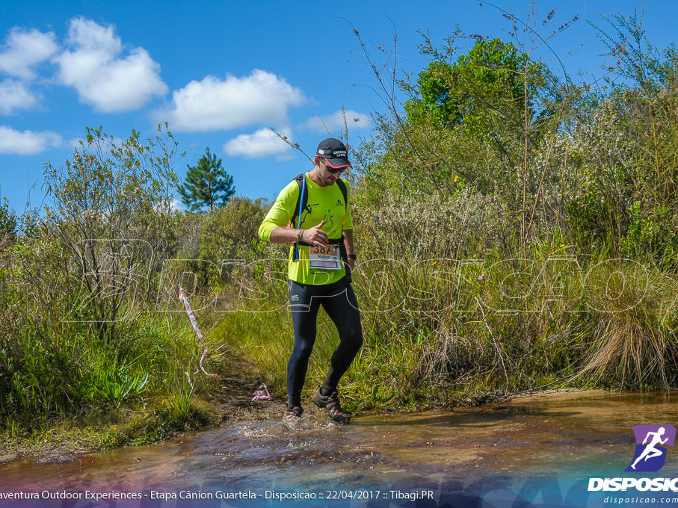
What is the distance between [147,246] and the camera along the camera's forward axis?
22.0ft

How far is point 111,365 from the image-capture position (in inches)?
216

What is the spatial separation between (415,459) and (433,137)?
26.1ft

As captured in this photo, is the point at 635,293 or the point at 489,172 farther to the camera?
the point at 489,172

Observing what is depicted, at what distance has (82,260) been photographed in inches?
236

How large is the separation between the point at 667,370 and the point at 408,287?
2541 mm

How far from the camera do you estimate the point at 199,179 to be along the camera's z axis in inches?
2084

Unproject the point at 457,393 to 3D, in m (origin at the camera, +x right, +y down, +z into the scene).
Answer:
(1.08, 1.26, 5.78)

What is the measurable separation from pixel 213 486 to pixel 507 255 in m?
4.64

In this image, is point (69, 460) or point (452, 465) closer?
point (452, 465)

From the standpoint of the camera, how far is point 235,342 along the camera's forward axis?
297 inches

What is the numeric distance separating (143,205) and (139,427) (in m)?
2.57

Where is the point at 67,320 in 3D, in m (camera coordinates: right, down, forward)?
(-2.37, 0.58, 5.63)

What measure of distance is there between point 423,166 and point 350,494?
622 centimetres

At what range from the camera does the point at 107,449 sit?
15.8 ft

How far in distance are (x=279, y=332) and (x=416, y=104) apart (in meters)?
4.02

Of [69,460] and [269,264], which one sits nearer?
[69,460]

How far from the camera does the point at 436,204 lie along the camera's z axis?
7.46m

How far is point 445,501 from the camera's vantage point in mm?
3291

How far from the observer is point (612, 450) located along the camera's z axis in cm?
399

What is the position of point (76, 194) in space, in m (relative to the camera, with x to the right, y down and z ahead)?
(-2.50, -0.57, 6.13)

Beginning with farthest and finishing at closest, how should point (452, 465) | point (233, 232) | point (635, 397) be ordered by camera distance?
point (233, 232) > point (635, 397) > point (452, 465)

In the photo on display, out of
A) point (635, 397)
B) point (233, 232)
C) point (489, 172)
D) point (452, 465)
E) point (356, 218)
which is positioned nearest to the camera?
point (452, 465)
